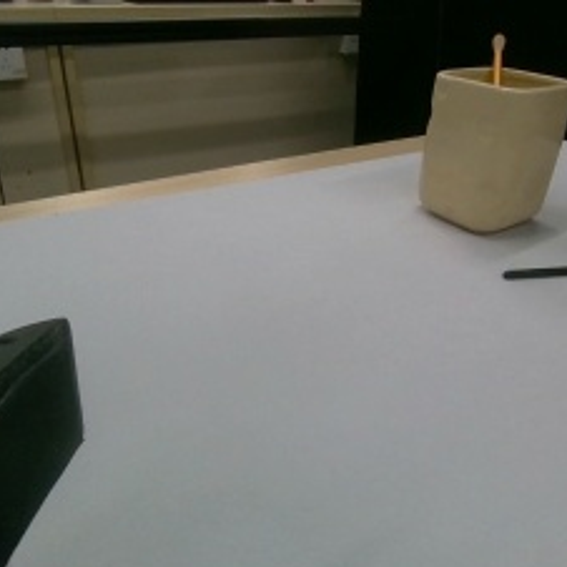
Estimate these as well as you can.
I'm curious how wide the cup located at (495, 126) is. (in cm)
9.8
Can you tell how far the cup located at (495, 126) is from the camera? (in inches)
14.9
